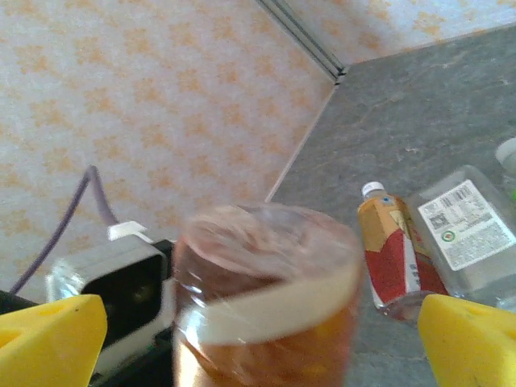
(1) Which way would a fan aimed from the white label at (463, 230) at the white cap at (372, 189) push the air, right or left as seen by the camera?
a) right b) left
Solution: b
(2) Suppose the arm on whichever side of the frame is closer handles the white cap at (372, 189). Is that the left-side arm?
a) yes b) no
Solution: b
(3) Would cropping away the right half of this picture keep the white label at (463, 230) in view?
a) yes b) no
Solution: b
